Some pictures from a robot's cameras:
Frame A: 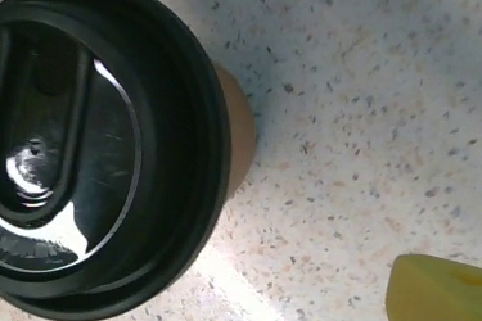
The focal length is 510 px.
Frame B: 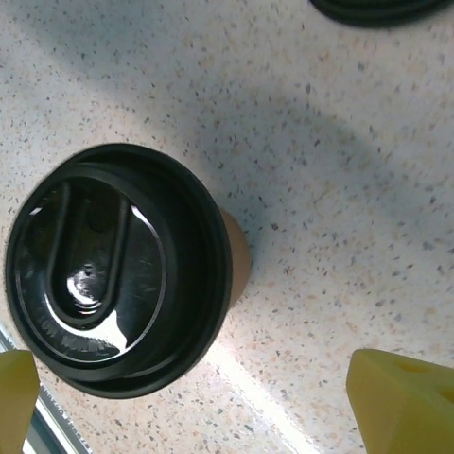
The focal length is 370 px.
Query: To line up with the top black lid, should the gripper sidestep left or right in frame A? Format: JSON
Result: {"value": "left"}
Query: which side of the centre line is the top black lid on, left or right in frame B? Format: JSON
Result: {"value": "left"}
